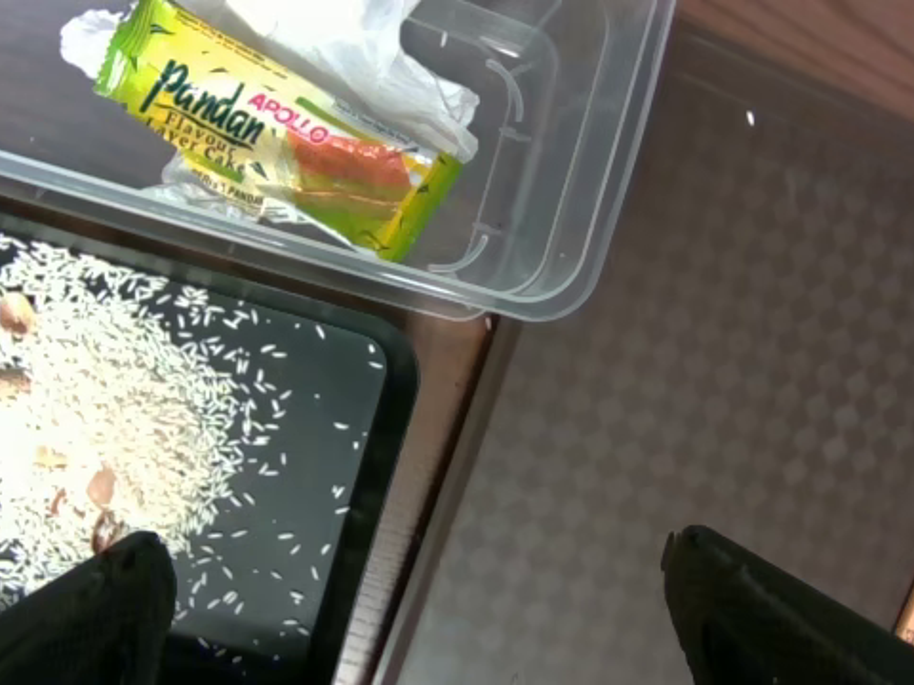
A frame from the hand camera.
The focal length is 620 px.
The black tray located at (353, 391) lies roughly 19.6 cm from the fingertips.
For the arm to point straight at the yellow-green wrapper, its up/down shift in the gripper's own frame is 3.7 cm up.
The fingertips would draw level with the yellow-green wrapper after a forward move of 18.6 cm.
In this image, the yellow-green wrapper sits on the gripper's left.
